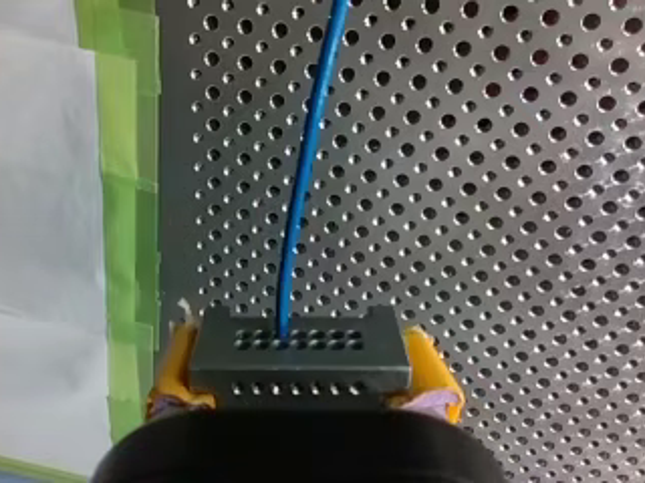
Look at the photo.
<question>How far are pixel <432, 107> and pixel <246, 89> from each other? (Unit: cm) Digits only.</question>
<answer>10.9</answer>
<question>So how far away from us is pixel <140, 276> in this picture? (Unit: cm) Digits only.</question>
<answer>44.9</answer>
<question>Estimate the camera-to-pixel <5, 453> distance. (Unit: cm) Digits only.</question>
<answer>60.3</answer>
